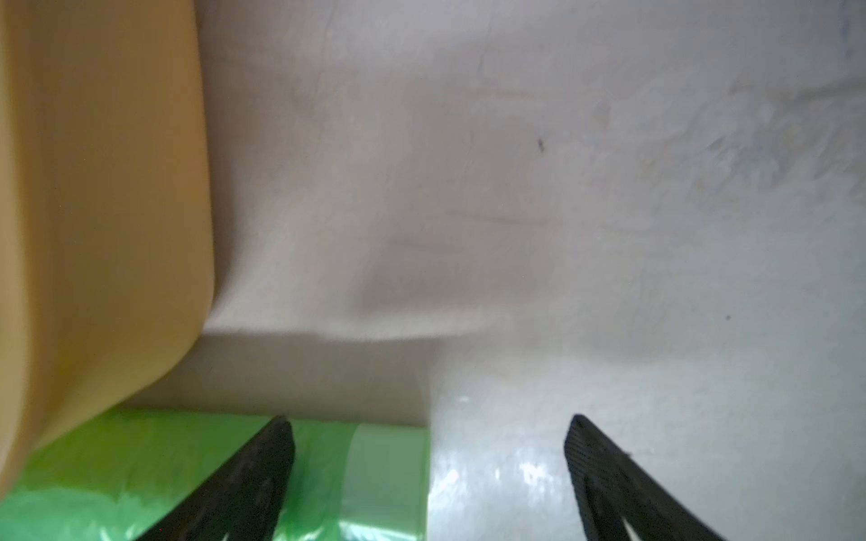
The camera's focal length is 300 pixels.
**Question:** Is the gripper currently to the right of the green roll, so that it must move left?
**Answer:** Yes.

